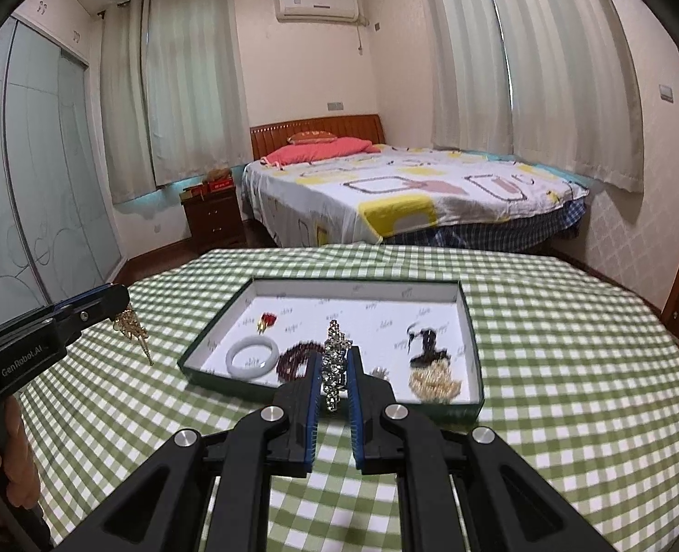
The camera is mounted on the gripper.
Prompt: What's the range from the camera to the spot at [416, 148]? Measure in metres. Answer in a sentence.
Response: Relative to the camera, the spot at [416, 148] sits at a depth of 2.380 m.

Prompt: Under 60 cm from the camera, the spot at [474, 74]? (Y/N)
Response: N

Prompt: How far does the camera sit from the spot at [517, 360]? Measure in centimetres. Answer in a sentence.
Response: From the lens, the spot at [517, 360] is about 27.6 cm away.

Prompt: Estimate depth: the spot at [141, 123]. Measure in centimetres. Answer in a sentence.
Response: Seen from the camera, the spot at [141, 123] lies at a depth of 169.4 cm.

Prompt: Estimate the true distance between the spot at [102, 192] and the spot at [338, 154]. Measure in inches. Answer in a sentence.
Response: The distance of the spot at [102, 192] from the spot at [338, 154] is about 84.2 in.

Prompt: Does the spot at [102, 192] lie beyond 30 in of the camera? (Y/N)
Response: Y

